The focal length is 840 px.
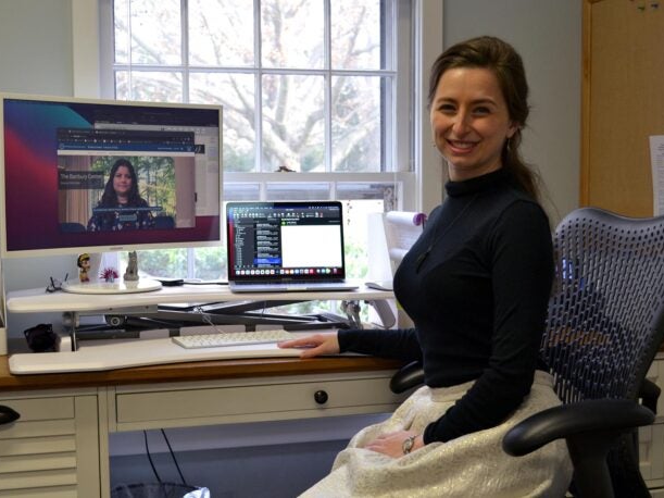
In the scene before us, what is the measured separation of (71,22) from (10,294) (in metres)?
0.79

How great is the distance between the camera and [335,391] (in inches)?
78.3

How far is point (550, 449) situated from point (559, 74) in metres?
1.66

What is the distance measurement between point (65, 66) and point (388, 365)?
1.26 meters

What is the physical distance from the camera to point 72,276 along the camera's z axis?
2423 mm

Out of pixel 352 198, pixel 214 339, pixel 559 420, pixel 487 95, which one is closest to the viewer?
pixel 559 420

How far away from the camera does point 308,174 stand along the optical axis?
8.61ft

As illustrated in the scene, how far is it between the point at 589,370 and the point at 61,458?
44.7 inches

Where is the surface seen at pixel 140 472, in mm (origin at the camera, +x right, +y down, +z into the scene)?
(-584, 682, 2542)

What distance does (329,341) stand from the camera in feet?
6.63

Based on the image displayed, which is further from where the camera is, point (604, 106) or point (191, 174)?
point (604, 106)

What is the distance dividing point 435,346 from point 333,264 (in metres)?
0.75

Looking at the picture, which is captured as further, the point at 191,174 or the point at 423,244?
the point at 191,174

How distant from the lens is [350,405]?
2003mm

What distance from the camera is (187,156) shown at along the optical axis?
226 centimetres

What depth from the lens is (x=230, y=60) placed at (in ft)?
8.46

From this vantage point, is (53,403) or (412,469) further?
(53,403)

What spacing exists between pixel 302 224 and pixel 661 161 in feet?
3.59

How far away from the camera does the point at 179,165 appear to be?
225 centimetres

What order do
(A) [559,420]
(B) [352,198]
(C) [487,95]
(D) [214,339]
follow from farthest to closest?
(B) [352,198] → (D) [214,339] → (C) [487,95] → (A) [559,420]

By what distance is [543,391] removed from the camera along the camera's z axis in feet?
5.04

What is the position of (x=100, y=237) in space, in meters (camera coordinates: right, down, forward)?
(-0.60, -0.03, 2.15)

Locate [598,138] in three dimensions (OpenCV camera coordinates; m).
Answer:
(0.87, -0.36, 2.75)
